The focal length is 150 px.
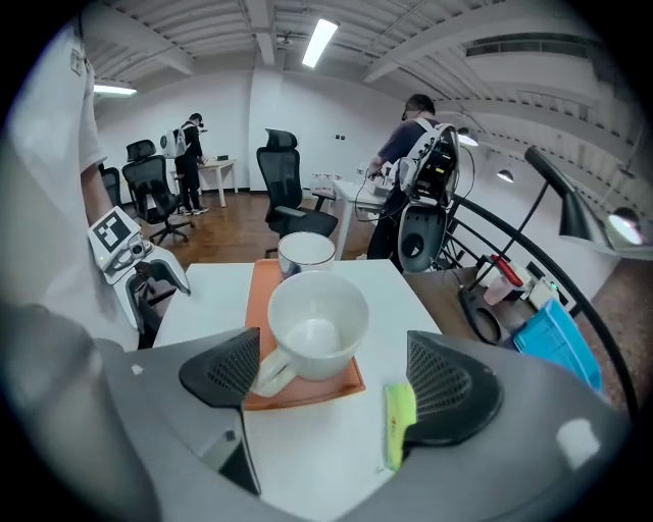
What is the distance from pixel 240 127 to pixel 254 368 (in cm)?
440.8

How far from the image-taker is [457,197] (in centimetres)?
119.6

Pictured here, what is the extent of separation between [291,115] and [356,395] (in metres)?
4.073

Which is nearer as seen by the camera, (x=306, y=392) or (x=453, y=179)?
(x=306, y=392)

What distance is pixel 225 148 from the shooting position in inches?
112.66

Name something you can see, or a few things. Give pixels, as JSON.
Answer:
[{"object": "white cup", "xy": [316, 324]}]

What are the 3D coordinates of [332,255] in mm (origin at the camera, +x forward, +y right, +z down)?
(198, 8, -2)

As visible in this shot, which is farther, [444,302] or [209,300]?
[444,302]

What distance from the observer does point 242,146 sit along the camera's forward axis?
291.7 centimetres

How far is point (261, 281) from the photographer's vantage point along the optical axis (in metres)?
0.258

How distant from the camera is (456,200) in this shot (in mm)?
1215

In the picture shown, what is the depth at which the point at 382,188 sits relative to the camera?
1213 millimetres

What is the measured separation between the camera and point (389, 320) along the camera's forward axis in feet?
1.025

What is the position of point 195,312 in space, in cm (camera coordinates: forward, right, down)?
(25.0, -26.6, 11.4)

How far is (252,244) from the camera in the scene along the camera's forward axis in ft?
6.399

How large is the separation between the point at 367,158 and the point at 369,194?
9.122ft

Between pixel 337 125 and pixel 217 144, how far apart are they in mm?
2826

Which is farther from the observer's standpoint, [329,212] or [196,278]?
[329,212]
